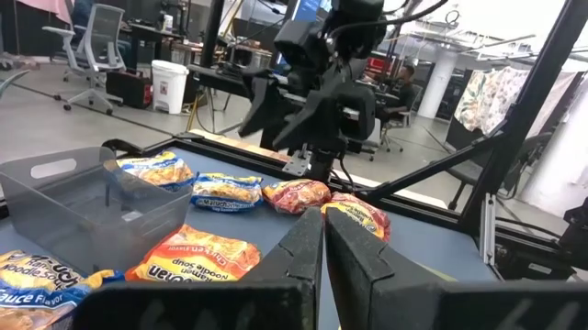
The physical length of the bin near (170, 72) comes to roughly 0.60 m.
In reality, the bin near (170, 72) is 0.37 m wide.
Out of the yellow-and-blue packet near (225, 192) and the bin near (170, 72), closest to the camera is the yellow-and-blue packet.
